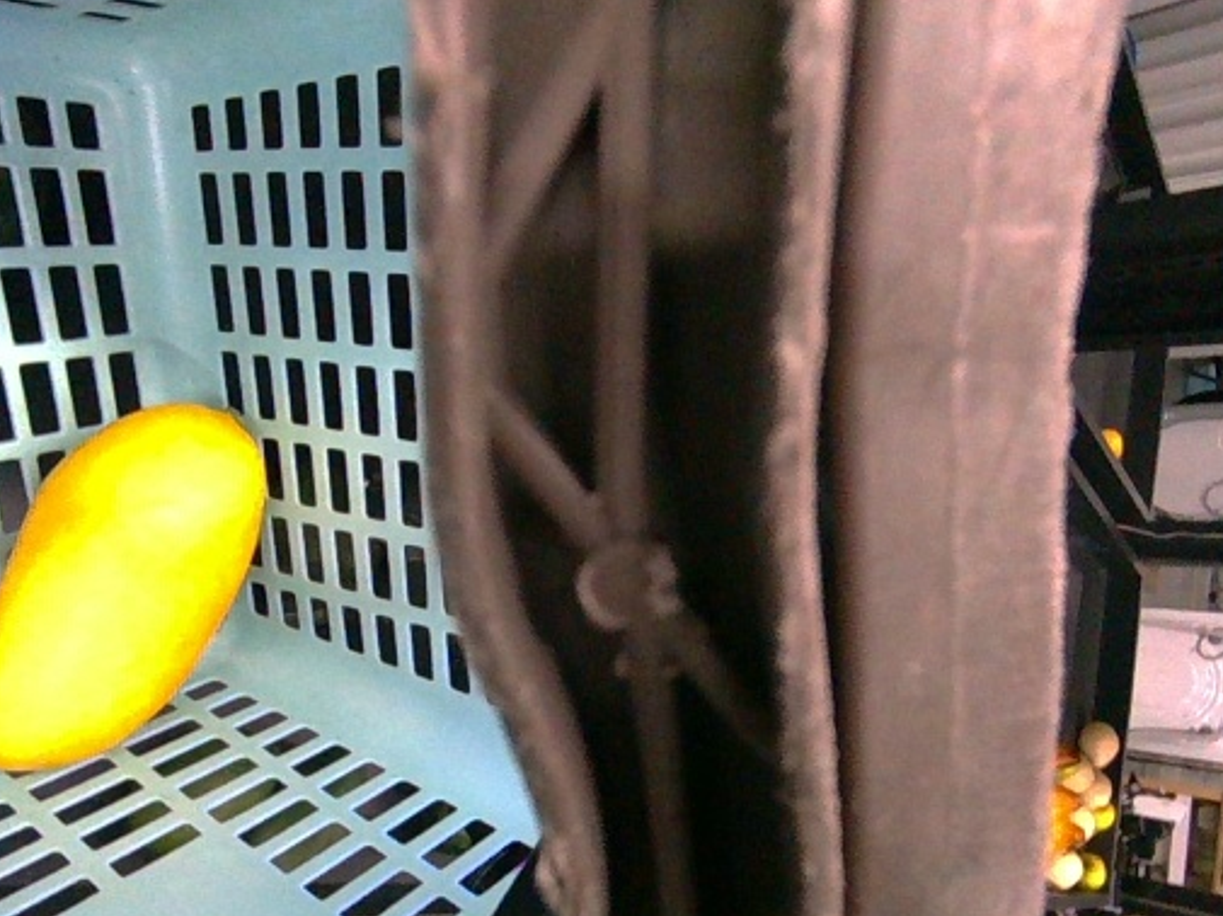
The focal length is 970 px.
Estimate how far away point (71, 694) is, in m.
0.266
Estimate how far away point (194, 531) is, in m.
0.277
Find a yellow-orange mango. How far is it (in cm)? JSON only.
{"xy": [110, 590], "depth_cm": 26.6}
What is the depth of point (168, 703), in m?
0.321
